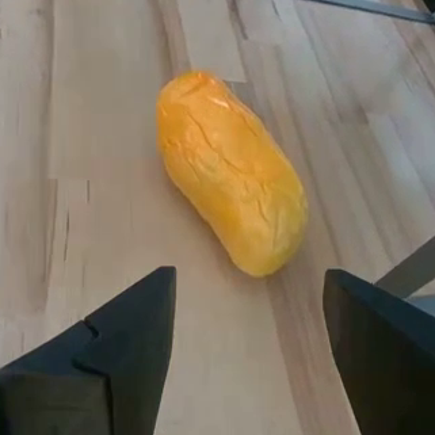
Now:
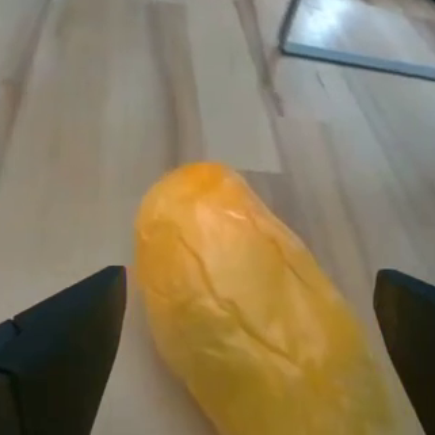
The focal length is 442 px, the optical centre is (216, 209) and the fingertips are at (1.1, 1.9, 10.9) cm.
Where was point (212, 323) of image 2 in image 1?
[208, 159]
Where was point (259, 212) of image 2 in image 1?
[233, 100]
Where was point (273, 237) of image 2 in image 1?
[241, 114]
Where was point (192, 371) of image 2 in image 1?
[196, 188]
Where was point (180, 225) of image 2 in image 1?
[187, 106]
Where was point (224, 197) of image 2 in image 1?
[212, 90]
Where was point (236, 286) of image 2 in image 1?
[221, 139]
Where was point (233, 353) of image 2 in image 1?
[221, 174]
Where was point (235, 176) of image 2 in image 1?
[217, 79]
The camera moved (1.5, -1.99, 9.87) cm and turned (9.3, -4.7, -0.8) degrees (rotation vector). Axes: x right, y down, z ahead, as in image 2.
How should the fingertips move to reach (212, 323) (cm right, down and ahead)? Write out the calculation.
Same point in image 1: (208, 159)
Lens distortion: small
Corrected for the turn = (208, 159) rotated by (-9.3, 4.7, 0.8) degrees = (245, 231)
Disparity in y = 231 - 323 = -92 px
Pixels from centre = 231 - 209 = 22 px
Depth = (focal length · move down - pixels from centre · move ahead) / disparity = (442 · (-1.99) - 22 · 9.87) / (-92) = (-879.58 - 217.14) / (-92) = -1096.72 / (-92) = 11.9 cm
Right of the camera = (x - centre x) · depth / focal length = (212 - 216) · 11.9 / 442 = -0.1 cm
Down from the camera = (y - centre y) · depth / focal length = (323 - 209) · 11.9 / 442 = 3.1 cm
Offset = (right, down, depth) - fingertips = (-0.1, 3.1, 11.9) - (1.1, 1.9, 10.9) = (-1.2, 1.2, 1.0) cm
Between the fingers? maybe
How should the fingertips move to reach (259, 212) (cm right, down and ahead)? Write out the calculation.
Same point in image 1: (233, 100)
Lens distortion: small
Corrected for the turn = (233, 100) rotated by (-9.3, 4.7, 0.8) degrees = (270, 174)
Disparity in y = 174 - 212 = -38 px
Pixels from centre = 174 - 209 = -35 px
Depth = (focal length · move down - pixels from centre · move ahead) / disparity = (442 · (-1.99) - (-35) · 9.87) / (-38) = (-879.58 - (-345.45)) / (-38) = -534.13 / (-38) = 14.1 cm
Right of the camera = (x - centre x) · depth / focal length = (259 - 216) · 14.1 / 442 = 1.4 cm
Down from the camera = (y - centre y) · depth / focal length = (212 - 209) · 14.1 / 442 = 0.1 cm
Offset = (right, down, depth) - fingertips = (1.4, 0.1, 14.1) - (1.1, 1.9, 10.9) = (0.3, -1.8, 3.2) cm
Between the fingers? no
